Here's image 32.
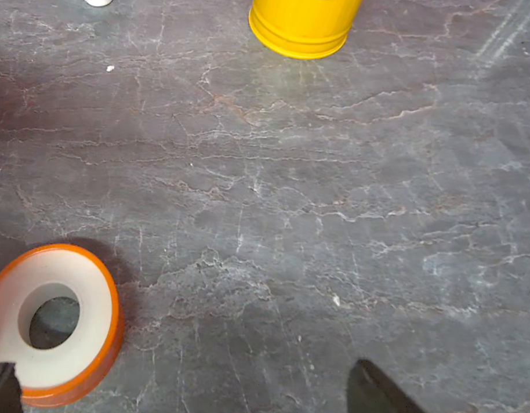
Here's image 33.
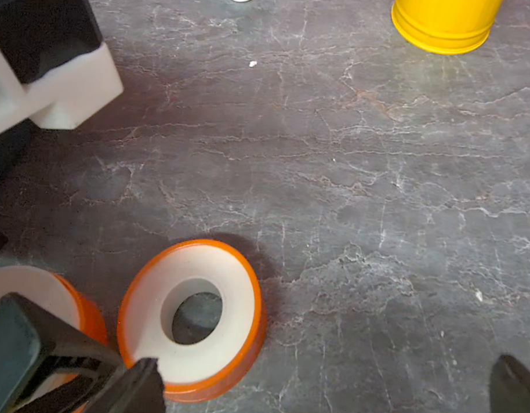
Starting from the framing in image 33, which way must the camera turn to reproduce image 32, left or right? Right.
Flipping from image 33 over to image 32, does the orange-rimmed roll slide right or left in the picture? Left.
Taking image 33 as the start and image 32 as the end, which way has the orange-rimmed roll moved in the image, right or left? Left.
